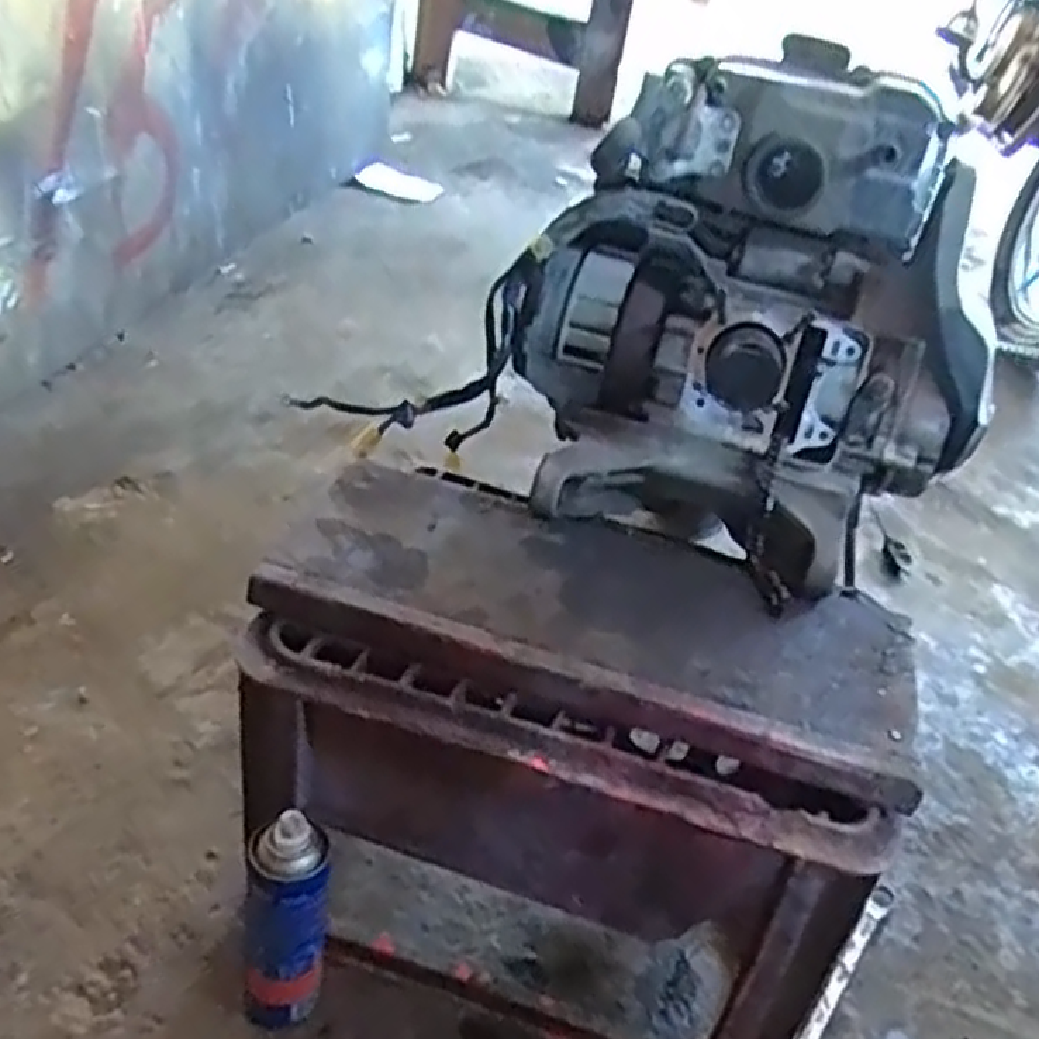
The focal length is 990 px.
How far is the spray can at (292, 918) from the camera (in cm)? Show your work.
Opposite edges: (291, 808), (281, 1027)
Real size ≈ 14.5 cm
Apparent size = √((291 - 281)² + (1027 - 808)²) = 219 px
Distance = focal length · real size / apparent size = 990 · 14.5 / 219 = 65.5 cm
